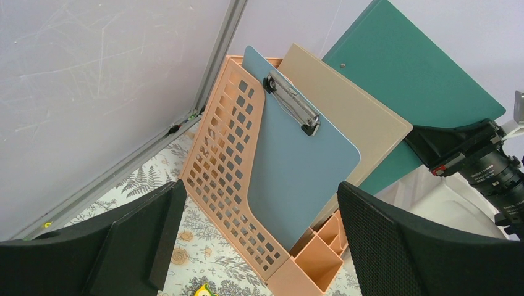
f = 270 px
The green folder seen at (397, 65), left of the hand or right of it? right
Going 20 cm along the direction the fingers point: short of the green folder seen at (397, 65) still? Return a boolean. true
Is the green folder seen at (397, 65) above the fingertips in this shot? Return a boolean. true
